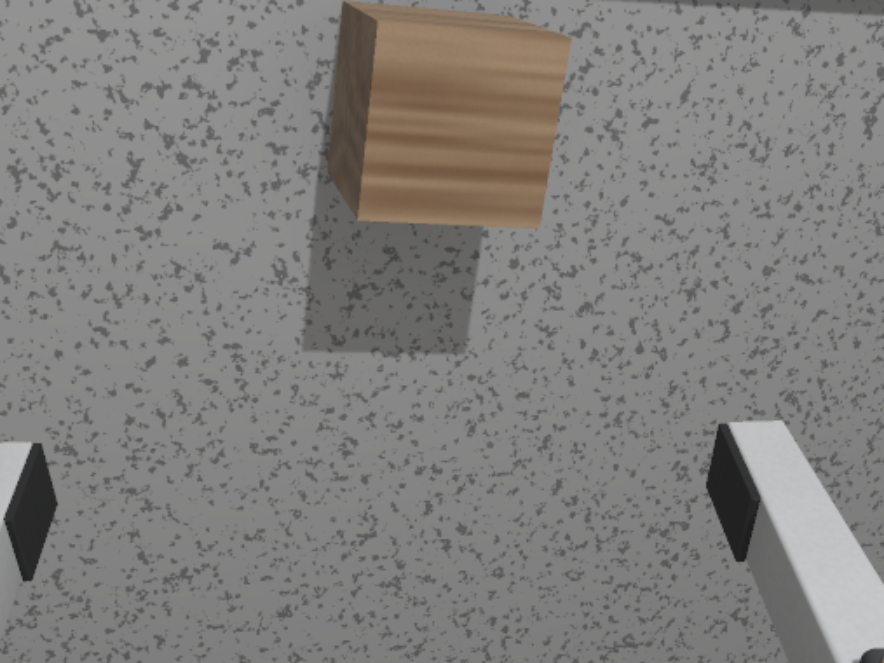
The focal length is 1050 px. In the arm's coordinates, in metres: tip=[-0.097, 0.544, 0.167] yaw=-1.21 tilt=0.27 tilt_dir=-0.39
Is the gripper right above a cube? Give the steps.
Cube: at (445, 116)
Spot straight below the gripper: (267, 186)
Error right in the image ≈ 0.039 m
Error up in the image ≈ 0.026 m
Image right, in the arm's axes = (cos(yaw), sin(yaw)) = (cos(-1.21), sin(-1.21)) = (0.353, -0.936)
Image up, in the arm's axes = (-sin(yaw), cos(yaw)) = (0.936, 0.353)
Move = error right × image right + error up × image up = 0.039 × (0.353, -0.936) + 0.026 × (0.936, 0.353) = (0.038, -0.027) m
Target = tip + move = (-0.097, 0.544) + (0.038, -0.027) = (-0.059, 0.517) m
Distance to move = √(0.038² + (-0.027)²) = 0.047 m
Lined up (within 0.02 m)? 0.047 ≥ 0.02, so no
